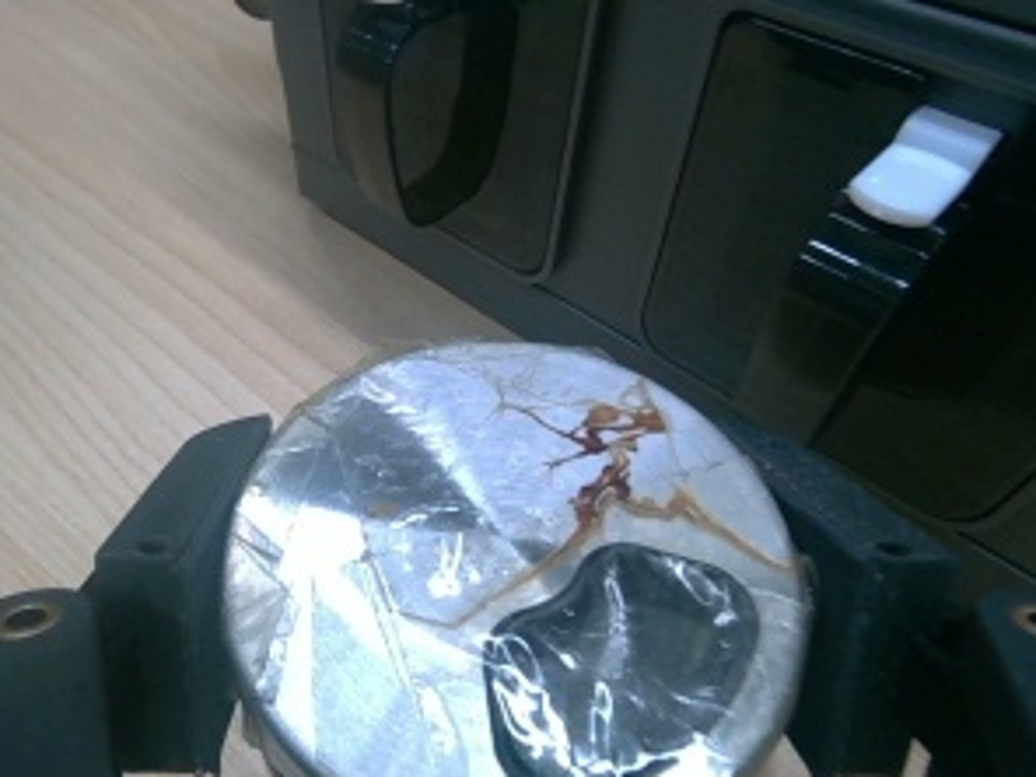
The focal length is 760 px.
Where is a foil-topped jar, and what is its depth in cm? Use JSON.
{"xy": [516, 582], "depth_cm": 6.0}
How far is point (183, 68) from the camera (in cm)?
35.8
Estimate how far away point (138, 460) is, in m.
0.215
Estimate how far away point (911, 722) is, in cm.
6.9
